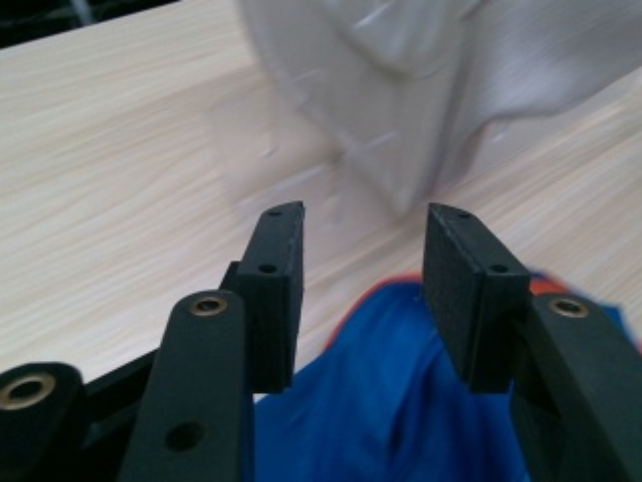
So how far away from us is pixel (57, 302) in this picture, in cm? 22.5 cm
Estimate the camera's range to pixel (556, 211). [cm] 25.2 cm
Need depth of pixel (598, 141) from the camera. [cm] 28.9 cm
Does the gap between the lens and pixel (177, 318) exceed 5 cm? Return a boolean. true
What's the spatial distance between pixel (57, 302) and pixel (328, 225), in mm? 145 mm
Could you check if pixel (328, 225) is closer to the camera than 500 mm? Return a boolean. true
